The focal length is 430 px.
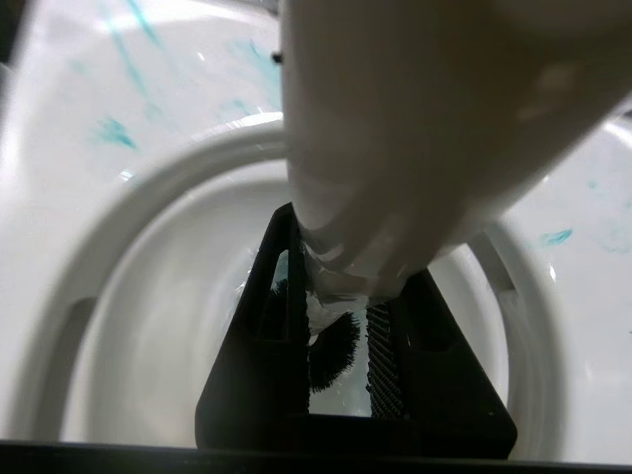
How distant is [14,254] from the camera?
201mm

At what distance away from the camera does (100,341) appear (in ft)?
0.823

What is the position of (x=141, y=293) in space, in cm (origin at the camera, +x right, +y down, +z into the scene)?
(-11.3, 3.7, 26.6)

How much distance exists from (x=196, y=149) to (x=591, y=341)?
0.225 meters

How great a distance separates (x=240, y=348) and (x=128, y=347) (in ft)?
0.726

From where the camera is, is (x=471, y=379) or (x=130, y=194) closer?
(x=471, y=379)

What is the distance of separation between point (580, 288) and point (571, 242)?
24 mm

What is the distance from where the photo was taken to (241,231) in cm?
29.1

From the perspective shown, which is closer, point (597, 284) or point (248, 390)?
point (248, 390)

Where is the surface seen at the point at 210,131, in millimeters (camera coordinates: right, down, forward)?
(-52, -52, 206)

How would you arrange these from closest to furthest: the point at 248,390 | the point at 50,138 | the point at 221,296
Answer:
the point at 248,390
the point at 50,138
the point at 221,296

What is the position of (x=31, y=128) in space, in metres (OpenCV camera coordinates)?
(-0.143, -0.055, 0.204)

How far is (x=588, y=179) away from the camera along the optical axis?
215 mm

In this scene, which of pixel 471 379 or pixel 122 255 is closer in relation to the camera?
pixel 471 379

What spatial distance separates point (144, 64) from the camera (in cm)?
20.4

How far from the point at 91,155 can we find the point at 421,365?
0.190 metres

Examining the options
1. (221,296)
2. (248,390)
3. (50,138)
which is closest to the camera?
(248,390)

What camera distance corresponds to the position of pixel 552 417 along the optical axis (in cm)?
23.6

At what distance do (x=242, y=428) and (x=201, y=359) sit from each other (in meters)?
0.247

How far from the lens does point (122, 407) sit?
268 millimetres

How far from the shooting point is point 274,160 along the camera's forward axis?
0.831 ft

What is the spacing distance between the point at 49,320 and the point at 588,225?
0.905 ft

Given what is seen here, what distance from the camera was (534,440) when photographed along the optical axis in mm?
247
